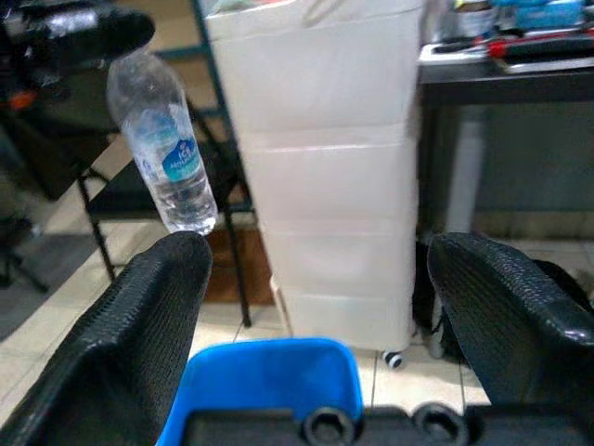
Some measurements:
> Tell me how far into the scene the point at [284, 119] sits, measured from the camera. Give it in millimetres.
Estimated at 593 millimetres.
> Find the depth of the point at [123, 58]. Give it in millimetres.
Roughly 255 millimetres from the viewpoint.
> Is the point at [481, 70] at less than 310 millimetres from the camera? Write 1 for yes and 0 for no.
0
